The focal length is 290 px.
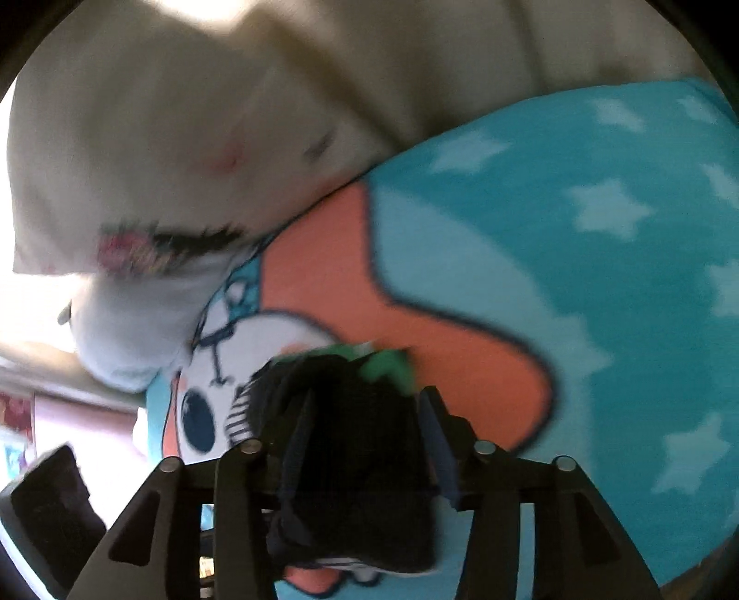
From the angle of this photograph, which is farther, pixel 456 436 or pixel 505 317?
pixel 505 317

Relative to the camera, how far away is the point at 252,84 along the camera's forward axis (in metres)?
0.123

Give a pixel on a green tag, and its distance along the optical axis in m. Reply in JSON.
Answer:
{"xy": [388, 365], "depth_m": 0.160}

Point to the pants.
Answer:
(356,462)

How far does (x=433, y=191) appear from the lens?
188 mm

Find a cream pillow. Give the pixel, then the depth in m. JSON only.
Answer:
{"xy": [162, 139], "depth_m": 0.114}

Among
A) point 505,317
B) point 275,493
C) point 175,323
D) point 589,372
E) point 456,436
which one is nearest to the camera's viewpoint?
point 275,493

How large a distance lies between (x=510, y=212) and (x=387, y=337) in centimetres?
11.5

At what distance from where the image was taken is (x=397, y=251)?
7.62 inches

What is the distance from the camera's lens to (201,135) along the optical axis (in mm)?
129

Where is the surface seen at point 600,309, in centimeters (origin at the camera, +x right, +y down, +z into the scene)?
(12.8, -0.3, 11.5)

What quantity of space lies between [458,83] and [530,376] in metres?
0.237

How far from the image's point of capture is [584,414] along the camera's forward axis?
0.355 ft

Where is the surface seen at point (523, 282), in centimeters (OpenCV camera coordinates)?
(9.1, -1.8, 14.5)

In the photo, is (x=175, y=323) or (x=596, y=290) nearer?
(x=596, y=290)

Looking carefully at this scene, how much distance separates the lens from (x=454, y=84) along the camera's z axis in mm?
177

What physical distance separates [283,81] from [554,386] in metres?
0.247

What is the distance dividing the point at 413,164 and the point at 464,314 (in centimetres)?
12.8

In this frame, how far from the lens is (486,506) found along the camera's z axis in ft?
0.177

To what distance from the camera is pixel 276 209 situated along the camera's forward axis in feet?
0.794

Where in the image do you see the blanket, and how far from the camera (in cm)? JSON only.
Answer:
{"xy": [554, 254], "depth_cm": 13.6}
